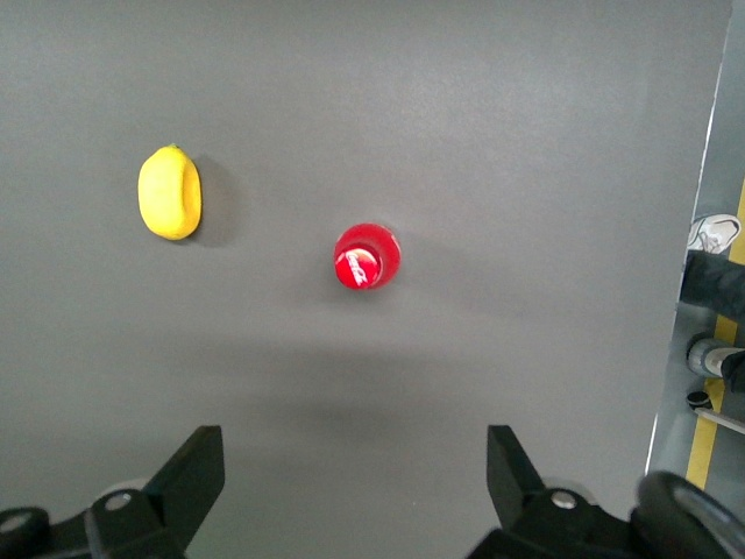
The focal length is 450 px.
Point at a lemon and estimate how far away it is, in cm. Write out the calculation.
Position in the image: (169, 191)
Edges: (169, 146), (169, 239)
Apparent size = 239 - 146 = 93 px
True size: about 8.5 cm
Depth = focal length * true size / apparent size = 450 * 8.5 / 93 = 41.1 cm
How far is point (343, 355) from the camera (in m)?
0.46
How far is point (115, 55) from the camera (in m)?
0.43
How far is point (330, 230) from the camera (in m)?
0.44
